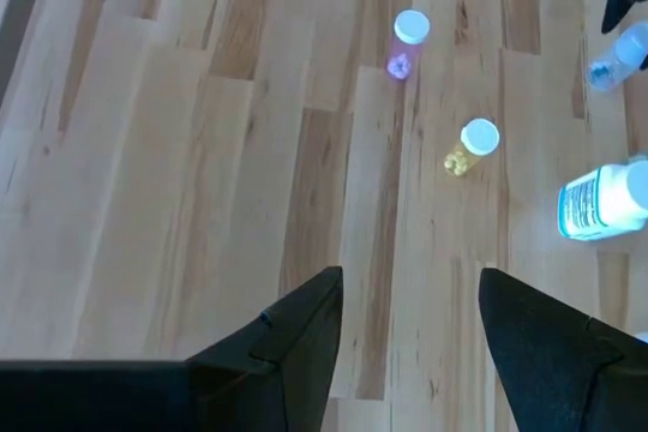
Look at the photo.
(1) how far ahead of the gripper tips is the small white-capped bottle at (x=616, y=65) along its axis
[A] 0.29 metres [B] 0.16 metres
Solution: A
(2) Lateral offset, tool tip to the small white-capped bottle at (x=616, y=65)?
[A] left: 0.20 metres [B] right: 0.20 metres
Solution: B
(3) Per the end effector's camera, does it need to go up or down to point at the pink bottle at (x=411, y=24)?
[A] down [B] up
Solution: B
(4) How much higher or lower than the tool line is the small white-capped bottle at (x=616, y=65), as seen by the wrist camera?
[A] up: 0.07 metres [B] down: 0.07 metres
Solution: A
